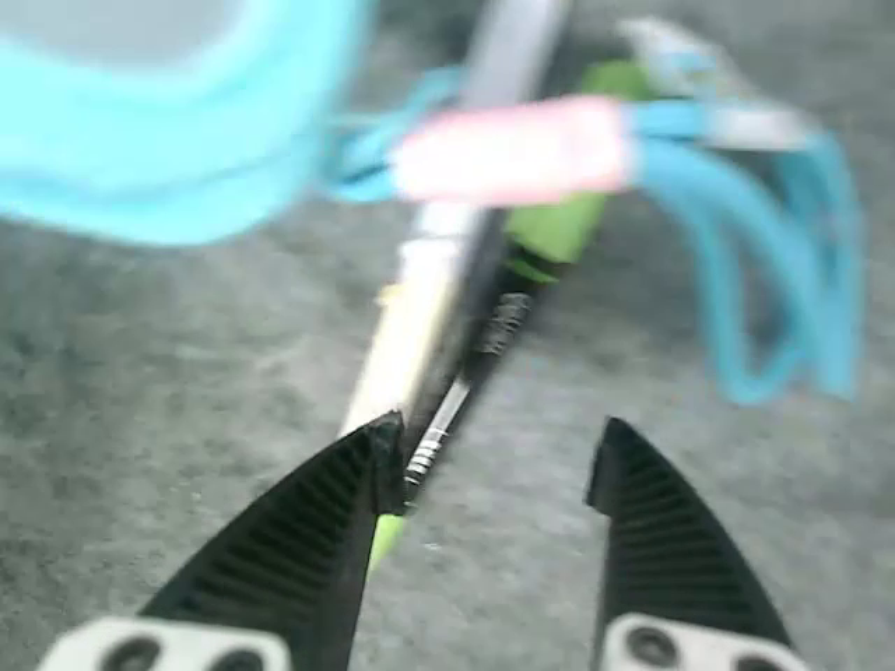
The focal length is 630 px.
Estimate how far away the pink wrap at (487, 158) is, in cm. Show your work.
Physical size ≈ 3.5 cm
Opposite edges: (393, 170), (629, 140)
Size in the image = sqrt((629 - 393)^2 + (170 - 140)^2) = 238 px
Distance = focal length * physical size / size in the image = 630 * 3.5 / 238 = 9.3 cm
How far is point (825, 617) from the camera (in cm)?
17.2
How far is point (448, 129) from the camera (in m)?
0.092
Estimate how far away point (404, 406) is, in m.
0.146
